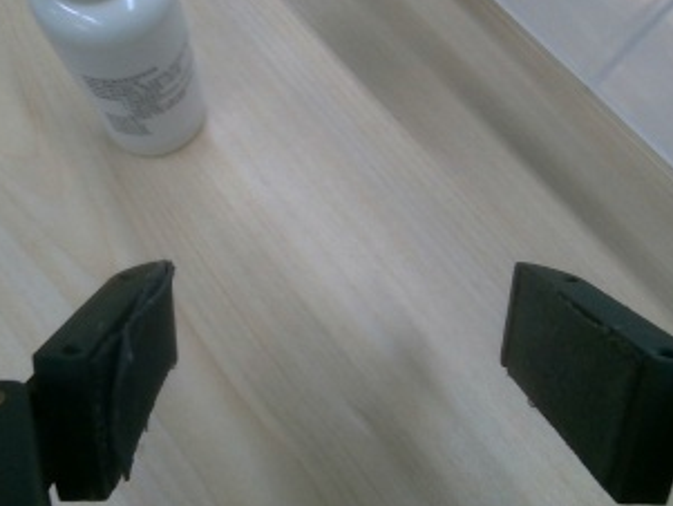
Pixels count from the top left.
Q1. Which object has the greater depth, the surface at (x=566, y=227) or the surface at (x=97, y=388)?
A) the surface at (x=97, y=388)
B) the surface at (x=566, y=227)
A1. B) the surface at (x=566, y=227)

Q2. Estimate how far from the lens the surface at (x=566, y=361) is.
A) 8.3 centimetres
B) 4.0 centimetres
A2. A) 8.3 centimetres

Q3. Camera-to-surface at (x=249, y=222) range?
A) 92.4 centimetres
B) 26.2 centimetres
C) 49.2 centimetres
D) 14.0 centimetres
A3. D) 14.0 centimetres

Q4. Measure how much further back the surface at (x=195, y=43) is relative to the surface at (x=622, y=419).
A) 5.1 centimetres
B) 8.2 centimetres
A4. B) 8.2 centimetres

